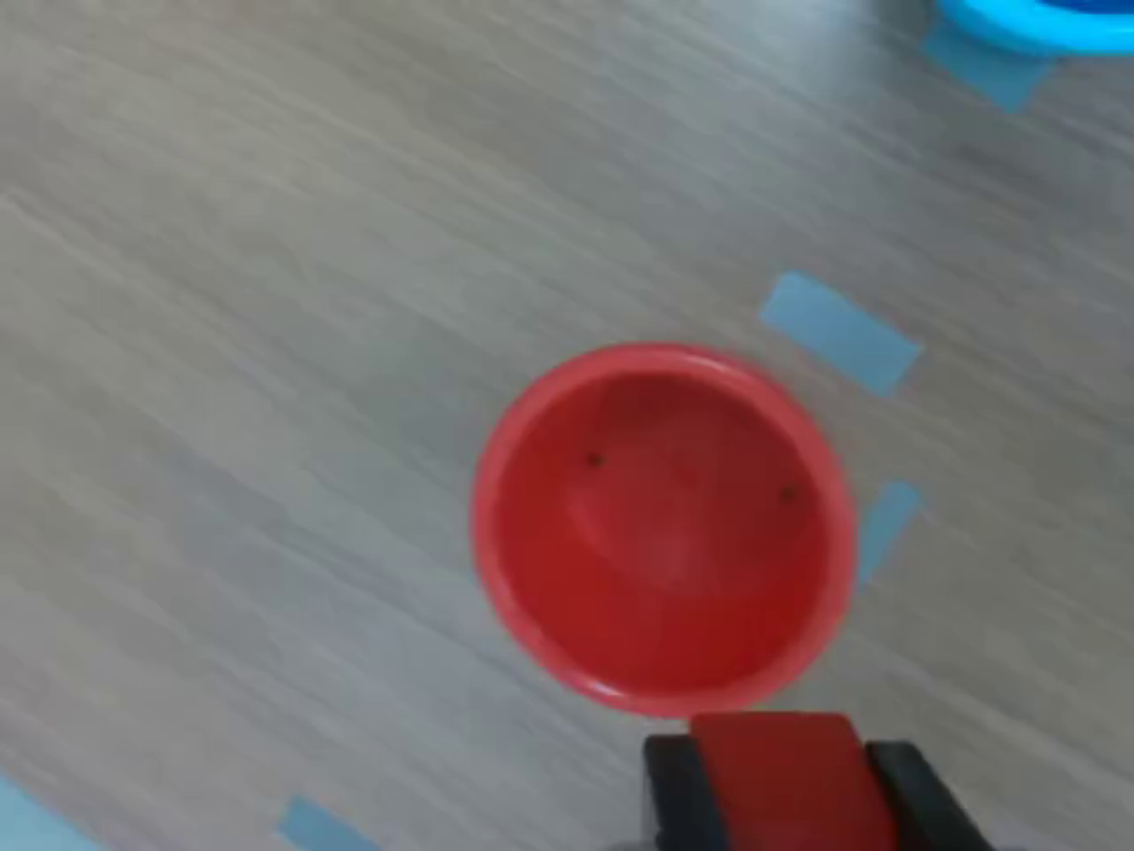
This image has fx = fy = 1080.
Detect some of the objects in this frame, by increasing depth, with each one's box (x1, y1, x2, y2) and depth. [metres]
blue tape piece: [923, 18, 1054, 112], 0.291 m
blue tape piece: [760, 271, 923, 395], 0.315 m
blue tape piece: [858, 482, 921, 583], 0.322 m
red bowl: [473, 344, 856, 716], 0.337 m

